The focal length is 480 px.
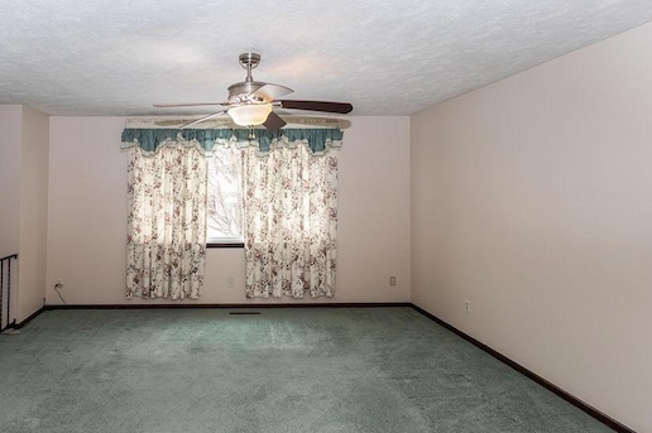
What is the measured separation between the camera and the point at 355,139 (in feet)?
19.8

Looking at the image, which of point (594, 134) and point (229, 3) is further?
point (594, 134)

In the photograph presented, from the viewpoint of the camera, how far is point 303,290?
5.96 m

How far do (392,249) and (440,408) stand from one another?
312 cm

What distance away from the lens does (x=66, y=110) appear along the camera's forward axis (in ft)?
17.3

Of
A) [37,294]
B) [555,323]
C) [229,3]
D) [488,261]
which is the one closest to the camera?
[229,3]

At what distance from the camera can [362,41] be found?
3.11 meters

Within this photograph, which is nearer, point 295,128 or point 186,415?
point 186,415

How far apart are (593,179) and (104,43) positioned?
128 inches

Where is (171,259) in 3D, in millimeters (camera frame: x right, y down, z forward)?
(-1903, 528, 5744)

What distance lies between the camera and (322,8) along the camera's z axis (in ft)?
8.40

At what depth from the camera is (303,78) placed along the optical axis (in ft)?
13.1

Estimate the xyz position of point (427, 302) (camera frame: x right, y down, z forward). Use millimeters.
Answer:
(1190, 1012, 5627)

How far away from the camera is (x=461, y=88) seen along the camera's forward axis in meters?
4.49

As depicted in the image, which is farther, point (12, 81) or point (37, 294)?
point (37, 294)

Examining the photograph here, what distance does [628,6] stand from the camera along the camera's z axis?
2.55 meters

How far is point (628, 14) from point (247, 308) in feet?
15.3

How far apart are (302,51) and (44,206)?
13.3 ft

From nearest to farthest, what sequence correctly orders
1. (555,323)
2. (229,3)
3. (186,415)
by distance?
(229,3) → (186,415) → (555,323)

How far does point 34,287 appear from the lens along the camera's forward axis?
530 centimetres

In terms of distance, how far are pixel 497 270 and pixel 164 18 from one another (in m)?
3.25

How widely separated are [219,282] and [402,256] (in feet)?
7.67

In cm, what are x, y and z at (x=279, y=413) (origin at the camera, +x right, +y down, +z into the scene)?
(-29, 125, 296)
